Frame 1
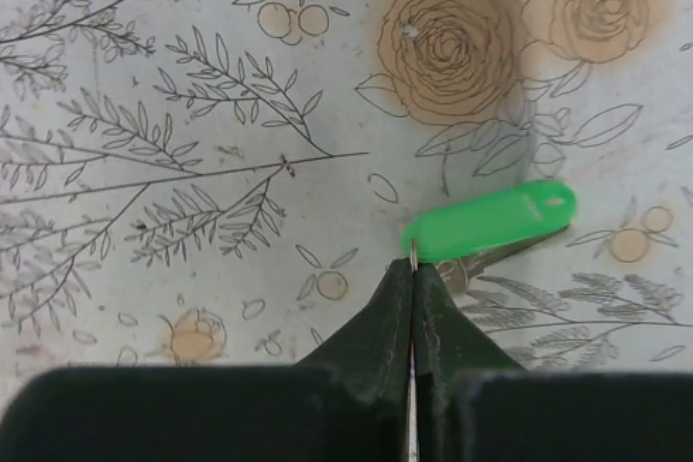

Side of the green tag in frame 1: right.
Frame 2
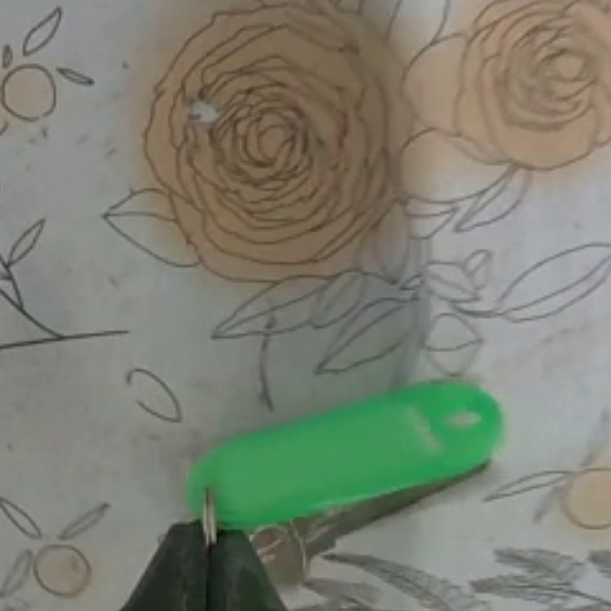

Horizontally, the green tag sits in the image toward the right.
